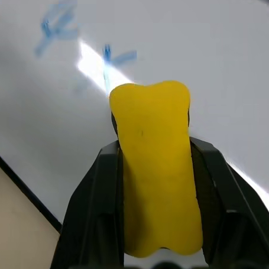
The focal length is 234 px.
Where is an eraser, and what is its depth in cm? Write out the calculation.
Pixel: (154, 163)
Opposite edges: (148, 85), (163, 248)
Span in pixels = sqrt((163 - 148)^2 + (248 - 85)^2) = 164 px
Physical span: about 6.2 cm
Depth = focal length * physical span / span in pixels = 234 * 6.2 / 164 = 8.8 cm
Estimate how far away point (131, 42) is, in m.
0.17
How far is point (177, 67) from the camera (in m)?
0.16
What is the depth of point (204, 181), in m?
0.07
